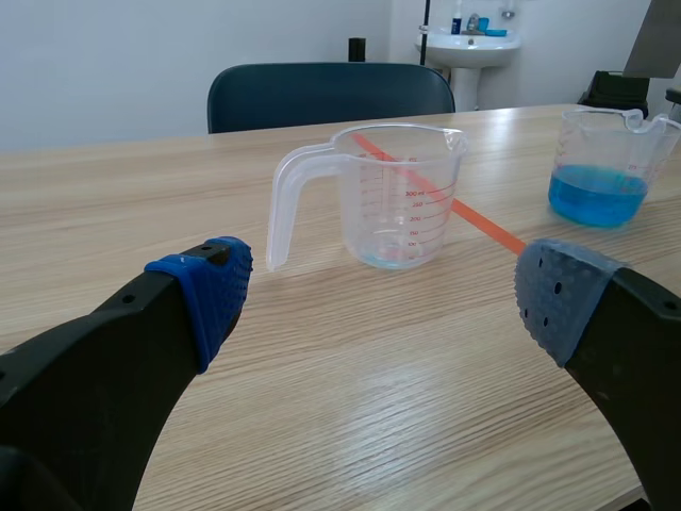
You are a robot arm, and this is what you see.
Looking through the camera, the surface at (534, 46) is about two hundred twenty-seven centimetres away.
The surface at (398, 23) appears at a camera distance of two hundred thirty-one centimetres.
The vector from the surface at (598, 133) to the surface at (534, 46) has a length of two hundred thirty-seven centimetres.
